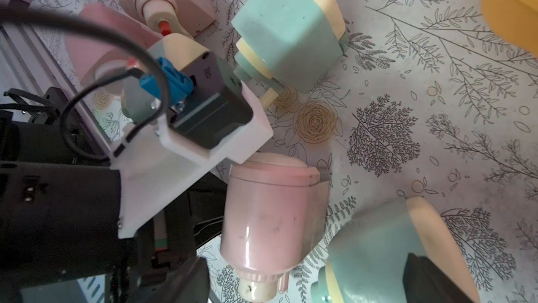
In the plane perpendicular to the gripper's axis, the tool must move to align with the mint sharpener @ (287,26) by 12 mm to the left and 68 mm up.
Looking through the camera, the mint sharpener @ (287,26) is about 169 mm away.
